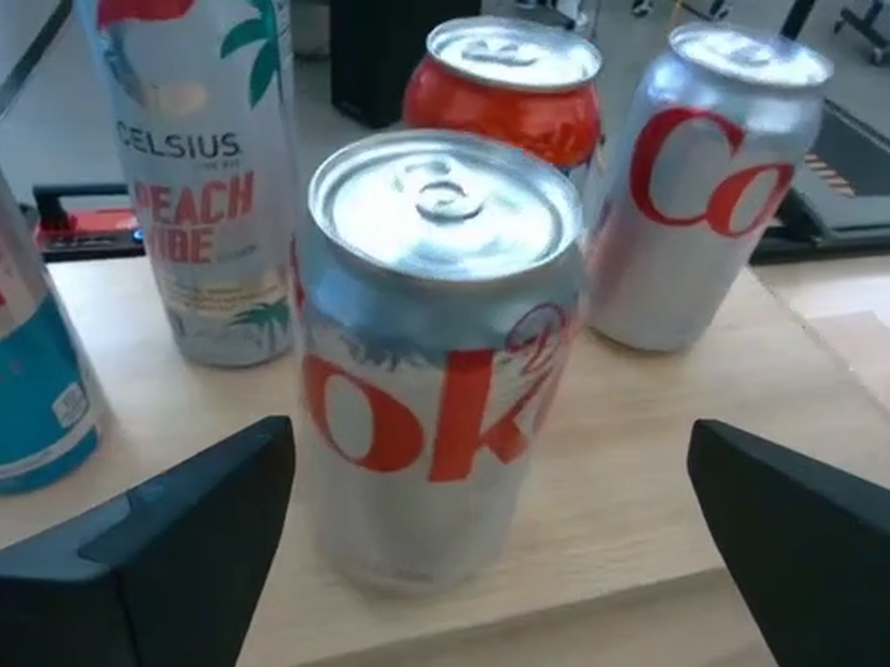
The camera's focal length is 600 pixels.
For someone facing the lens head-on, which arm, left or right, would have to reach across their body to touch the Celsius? left
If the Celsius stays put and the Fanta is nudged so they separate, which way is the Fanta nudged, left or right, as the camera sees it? right
